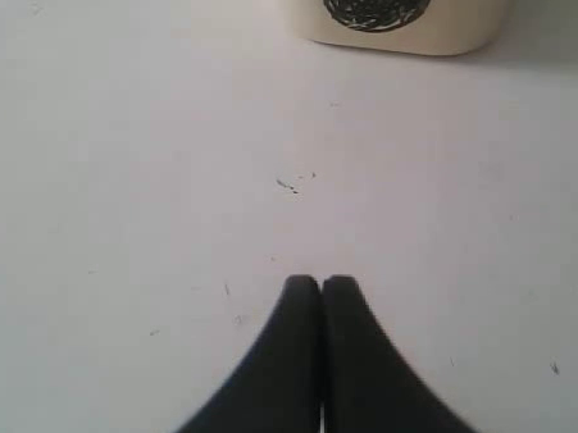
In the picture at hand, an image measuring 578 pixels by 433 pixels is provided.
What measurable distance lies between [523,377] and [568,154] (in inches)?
5.84

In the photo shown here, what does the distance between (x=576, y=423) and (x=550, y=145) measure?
16.6 centimetres

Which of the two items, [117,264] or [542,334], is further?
[117,264]

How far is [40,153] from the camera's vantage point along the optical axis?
1.159 ft

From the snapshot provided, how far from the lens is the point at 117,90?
0.393m

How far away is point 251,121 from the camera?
0.371 meters

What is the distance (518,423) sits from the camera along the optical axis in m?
0.246

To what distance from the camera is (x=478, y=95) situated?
386mm

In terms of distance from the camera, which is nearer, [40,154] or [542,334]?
[542,334]

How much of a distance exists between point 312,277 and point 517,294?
92 millimetres

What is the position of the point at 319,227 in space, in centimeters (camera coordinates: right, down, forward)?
(1.5, 0.5, 31.4)

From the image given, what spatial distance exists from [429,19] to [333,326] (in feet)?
1.073

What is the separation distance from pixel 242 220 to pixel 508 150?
0.156 m

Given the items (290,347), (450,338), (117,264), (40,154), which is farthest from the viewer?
(40,154)

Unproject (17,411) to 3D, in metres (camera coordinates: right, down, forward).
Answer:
(-0.102, 0.073, 0.253)

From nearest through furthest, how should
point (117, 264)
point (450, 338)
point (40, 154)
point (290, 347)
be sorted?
point (290, 347)
point (450, 338)
point (117, 264)
point (40, 154)

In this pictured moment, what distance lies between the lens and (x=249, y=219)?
1.041 ft

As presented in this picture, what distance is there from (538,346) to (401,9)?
0.708ft

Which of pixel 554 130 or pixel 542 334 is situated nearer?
pixel 542 334

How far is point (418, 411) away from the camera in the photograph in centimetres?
7.6

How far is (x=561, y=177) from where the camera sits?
13.25 inches

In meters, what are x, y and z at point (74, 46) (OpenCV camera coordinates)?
(-0.145, -0.115, 0.427)

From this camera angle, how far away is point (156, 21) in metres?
0.448
